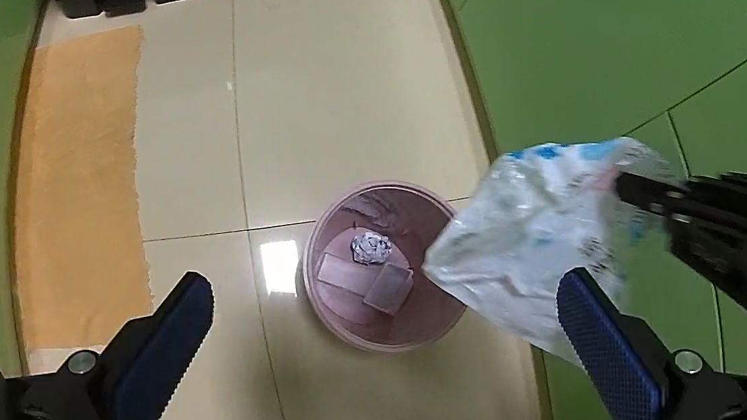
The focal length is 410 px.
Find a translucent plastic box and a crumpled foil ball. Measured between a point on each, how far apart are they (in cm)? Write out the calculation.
Translucent plastic box: pixel (346, 274), depth ≈ 61.2 cm
Crumpled foil ball: pixel (371, 249), depth ≈ 62.3 cm
Offset across the image ≈ 5.3 cm
Depth offset = 62.3 - 61.2 = 1.1 cm
Total distance = √(offset across the image² + depth offset²) = √(5.3² + 1.1²) = 5.4 cm
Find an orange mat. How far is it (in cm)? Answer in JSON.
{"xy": [80, 182], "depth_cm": 59.0}
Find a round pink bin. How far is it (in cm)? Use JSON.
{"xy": [383, 190], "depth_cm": 53.6}
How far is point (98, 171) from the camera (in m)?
0.60
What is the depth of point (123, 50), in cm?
68.7
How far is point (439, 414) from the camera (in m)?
0.60
